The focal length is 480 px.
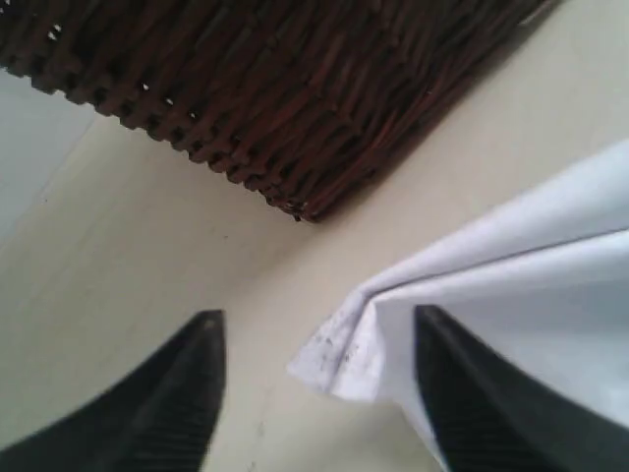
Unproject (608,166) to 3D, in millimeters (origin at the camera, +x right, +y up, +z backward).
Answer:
(145, 23, -239)

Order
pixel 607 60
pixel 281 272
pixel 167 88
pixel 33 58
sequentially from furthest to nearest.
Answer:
pixel 281 272 > pixel 607 60 > pixel 167 88 > pixel 33 58

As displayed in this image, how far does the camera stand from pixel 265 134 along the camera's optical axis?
8.87 inches

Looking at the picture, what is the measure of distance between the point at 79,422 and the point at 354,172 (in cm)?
22.0

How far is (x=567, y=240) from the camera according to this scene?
24.0cm

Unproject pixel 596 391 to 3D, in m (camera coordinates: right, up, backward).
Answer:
(0.124, -0.077, -0.213)

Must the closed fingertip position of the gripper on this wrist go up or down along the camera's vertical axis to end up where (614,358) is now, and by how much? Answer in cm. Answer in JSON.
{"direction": "down", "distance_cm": 3.1}

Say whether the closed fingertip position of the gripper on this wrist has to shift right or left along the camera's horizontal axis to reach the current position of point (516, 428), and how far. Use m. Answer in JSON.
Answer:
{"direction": "right", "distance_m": 0.030}

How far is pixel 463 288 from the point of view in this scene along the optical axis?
256mm

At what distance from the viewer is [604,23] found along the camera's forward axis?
0.268 m

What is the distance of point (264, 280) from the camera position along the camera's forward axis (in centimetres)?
32.0

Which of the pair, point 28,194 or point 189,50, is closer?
point 189,50

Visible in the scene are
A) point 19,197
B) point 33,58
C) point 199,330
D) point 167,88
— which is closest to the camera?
point 199,330

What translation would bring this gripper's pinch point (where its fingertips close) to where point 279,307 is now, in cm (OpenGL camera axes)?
(-2.3, -2.7, -18.8)

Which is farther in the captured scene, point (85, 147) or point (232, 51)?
point (85, 147)

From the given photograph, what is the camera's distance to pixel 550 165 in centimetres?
25.6

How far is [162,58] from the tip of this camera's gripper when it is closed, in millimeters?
116

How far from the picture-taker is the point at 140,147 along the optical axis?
17.07 inches

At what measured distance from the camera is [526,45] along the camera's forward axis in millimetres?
286

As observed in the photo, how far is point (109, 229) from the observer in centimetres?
41.7

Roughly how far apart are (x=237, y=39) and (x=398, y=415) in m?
0.196

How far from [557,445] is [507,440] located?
0.056 ft

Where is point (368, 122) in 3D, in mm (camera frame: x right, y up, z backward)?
(29, 49, -258)

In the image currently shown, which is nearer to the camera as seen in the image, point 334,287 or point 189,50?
point 189,50

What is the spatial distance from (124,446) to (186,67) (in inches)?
5.54

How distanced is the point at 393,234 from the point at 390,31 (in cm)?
11.6

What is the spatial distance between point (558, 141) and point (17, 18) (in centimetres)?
24.6
